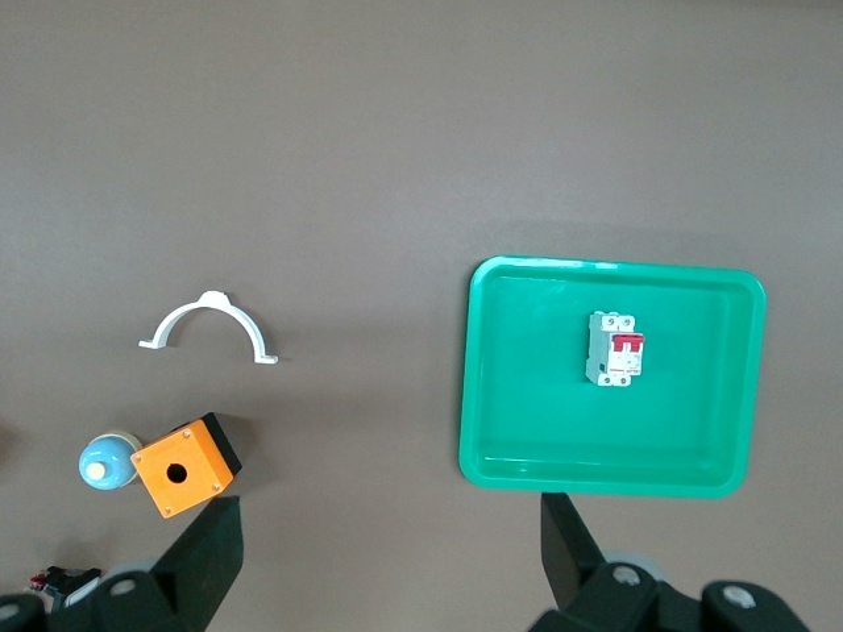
Is the green tray's width under 200 millimetres? True or false?
Answer: false
Depth to the green tray, please. I need it in mm. Answer in a sentence.
Answer: From the lens, the green tray is about 595 millimetres away.
